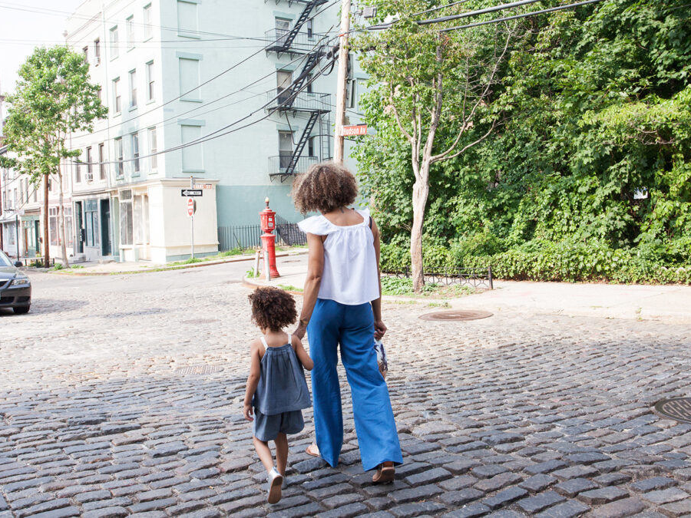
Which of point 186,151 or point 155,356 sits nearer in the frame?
point 155,356

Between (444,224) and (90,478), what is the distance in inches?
534

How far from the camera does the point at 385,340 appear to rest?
333 inches

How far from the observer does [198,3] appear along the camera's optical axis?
1204 inches

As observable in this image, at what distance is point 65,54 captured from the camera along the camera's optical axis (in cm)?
3075

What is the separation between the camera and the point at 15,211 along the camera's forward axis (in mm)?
49568

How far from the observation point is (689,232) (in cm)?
1244

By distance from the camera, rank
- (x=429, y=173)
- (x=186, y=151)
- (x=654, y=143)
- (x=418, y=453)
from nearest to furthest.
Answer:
(x=418, y=453) → (x=654, y=143) → (x=429, y=173) → (x=186, y=151)

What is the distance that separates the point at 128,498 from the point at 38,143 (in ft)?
106

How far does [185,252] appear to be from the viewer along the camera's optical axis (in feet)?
101

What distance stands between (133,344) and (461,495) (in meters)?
6.32

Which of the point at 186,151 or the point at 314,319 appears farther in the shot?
the point at 186,151

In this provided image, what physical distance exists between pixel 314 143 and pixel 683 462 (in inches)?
1264

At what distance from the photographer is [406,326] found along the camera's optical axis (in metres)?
9.69

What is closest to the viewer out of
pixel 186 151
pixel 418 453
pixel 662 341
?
pixel 418 453

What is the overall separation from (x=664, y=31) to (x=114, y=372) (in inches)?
477

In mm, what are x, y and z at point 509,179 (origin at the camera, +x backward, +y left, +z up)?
(-15662, -3941, 1920)

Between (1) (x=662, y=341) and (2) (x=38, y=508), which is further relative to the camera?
(1) (x=662, y=341)

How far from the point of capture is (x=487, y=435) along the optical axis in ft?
14.6

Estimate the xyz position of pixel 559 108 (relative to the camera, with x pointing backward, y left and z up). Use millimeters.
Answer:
(-14313, -4697, 3306)

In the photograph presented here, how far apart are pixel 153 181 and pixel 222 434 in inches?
1077

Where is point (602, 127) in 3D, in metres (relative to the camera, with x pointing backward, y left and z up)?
(-13.26, -5.23, 2.67)

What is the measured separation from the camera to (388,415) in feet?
12.0
